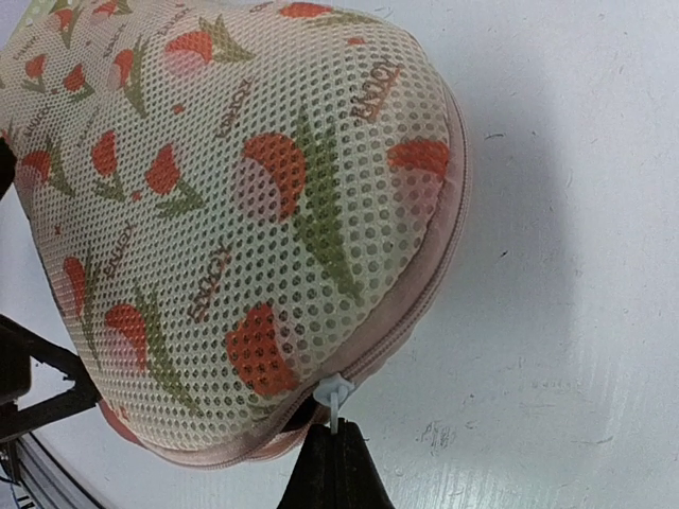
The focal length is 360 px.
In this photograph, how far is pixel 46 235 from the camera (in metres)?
0.13

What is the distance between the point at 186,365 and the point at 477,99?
0.443 ft

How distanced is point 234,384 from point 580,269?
112 mm

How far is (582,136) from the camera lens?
10.6 centimetres

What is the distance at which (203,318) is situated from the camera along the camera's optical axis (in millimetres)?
90

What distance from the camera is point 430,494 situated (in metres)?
0.11

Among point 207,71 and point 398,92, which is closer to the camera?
point 398,92

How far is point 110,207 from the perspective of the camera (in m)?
0.12

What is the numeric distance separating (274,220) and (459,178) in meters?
0.05

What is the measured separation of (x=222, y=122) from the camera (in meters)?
0.10

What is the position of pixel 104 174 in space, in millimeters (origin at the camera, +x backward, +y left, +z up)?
(-122, 89, 32)

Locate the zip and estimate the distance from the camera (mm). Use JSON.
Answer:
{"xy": [333, 390], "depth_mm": 82}

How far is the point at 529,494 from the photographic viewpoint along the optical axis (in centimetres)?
9.8

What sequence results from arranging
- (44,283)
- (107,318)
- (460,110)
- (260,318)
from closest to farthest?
(260,318), (107,318), (460,110), (44,283)

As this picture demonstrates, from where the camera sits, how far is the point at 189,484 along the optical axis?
0.16 m

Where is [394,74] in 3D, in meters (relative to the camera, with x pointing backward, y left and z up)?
(-0.087, -0.016, 0.047)

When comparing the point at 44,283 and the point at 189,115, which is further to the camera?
the point at 44,283

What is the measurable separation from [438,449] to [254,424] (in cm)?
7.2
